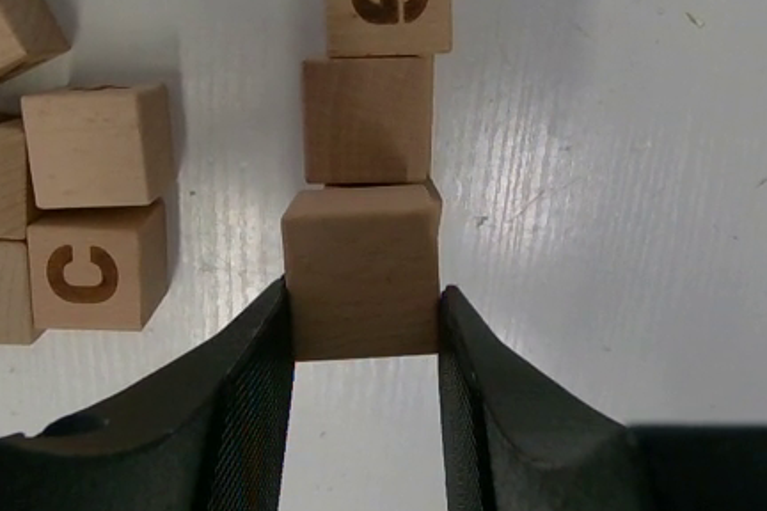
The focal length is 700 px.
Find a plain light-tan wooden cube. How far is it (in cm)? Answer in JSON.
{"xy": [100, 144], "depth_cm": 17.8}
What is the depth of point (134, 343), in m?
0.224
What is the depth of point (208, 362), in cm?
9.9
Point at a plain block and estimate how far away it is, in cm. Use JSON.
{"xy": [359, 245], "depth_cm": 14.3}
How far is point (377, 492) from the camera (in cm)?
24.5
